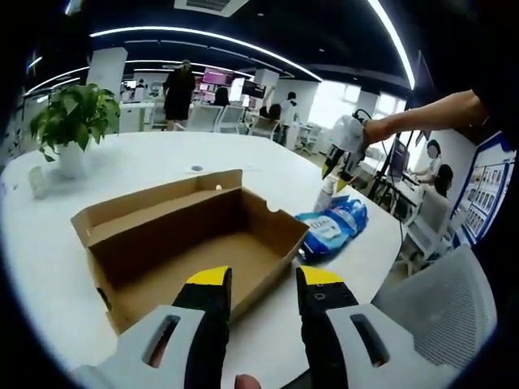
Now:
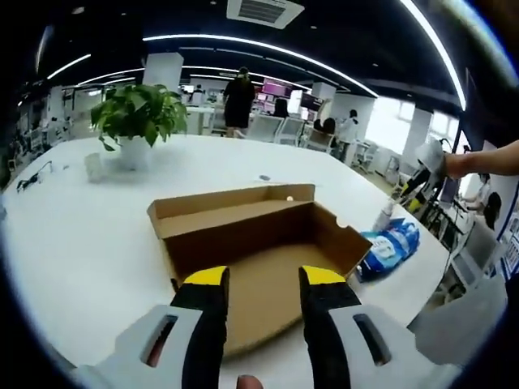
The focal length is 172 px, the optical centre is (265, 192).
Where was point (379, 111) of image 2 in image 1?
[322, 94]
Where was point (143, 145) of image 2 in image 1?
[77, 150]
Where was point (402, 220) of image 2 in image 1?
[346, 197]
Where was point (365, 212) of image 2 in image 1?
[305, 193]
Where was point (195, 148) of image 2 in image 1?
[130, 146]
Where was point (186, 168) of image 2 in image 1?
[121, 169]
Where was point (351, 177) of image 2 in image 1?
[291, 160]
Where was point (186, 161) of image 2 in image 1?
[121, 161]
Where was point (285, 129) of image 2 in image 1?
[224, 117]
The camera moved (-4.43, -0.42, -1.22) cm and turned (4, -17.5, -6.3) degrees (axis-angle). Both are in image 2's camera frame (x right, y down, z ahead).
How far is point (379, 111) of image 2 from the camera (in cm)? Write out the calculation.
Match in image 1: (322, 94)
Lens distortion: too large to triangulate
Estimated depth ≈ 430.8 cm
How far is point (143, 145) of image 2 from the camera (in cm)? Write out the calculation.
Match in image 1: (77, 150)
Lens distortion: too large to triangulate
Estimated depth ≈ 43.7 cm
